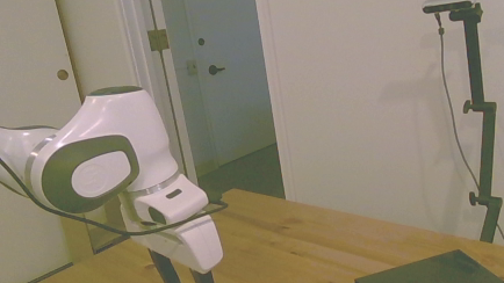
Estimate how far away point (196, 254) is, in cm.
58.6
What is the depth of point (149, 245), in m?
0.685
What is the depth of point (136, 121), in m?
0.570
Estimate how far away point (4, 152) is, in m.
0.560
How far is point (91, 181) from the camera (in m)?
0.518
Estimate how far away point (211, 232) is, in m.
0.602
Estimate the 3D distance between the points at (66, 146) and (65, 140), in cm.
1.1
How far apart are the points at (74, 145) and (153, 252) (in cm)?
25.6
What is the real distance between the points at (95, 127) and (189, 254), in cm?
20.4
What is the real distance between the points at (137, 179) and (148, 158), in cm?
3.0
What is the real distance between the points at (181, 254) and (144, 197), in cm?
9.5
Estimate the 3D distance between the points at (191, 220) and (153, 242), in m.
0.118
